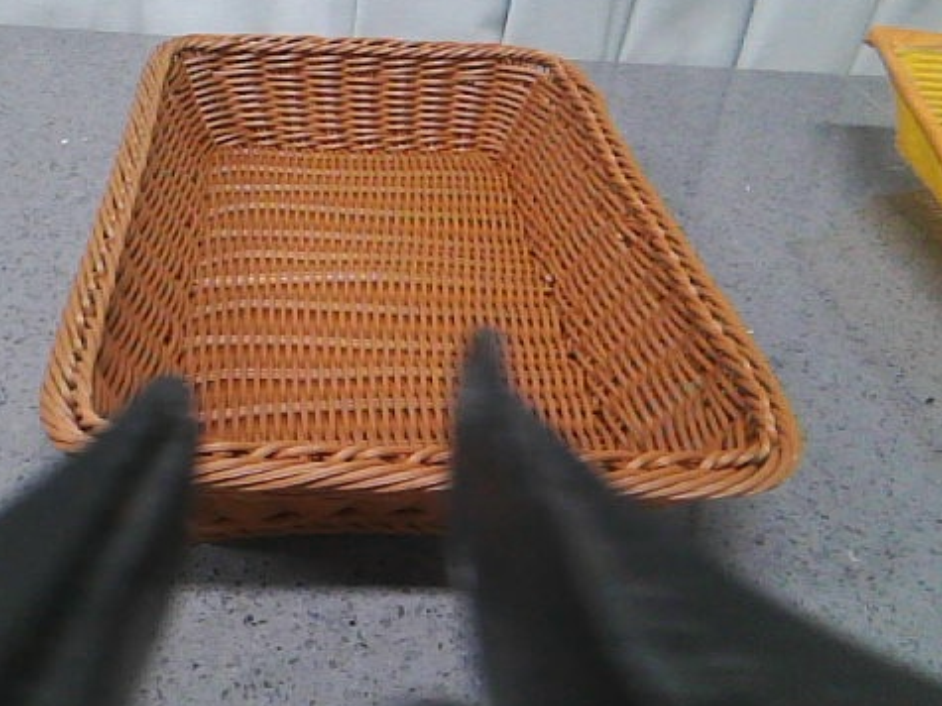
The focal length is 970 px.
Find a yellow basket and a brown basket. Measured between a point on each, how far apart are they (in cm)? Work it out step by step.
Yellow basket: pixel (929, 64), depth ~ 60.8 cm
Brown basket: pixel (326, 207), depth ~ 51.8 cm
Gap in the image plane ~ 38.3 cm
Depth gap = 60.8 - 51.8 = 9.0 cm
Distance = sqrt(gap in the image plane**2 + depth gap**2) = sqrt(38.3**2 + 9.0**2) = 39.3 cm
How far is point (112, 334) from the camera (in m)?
0.345
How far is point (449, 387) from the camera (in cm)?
40.0
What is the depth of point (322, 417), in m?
0.382
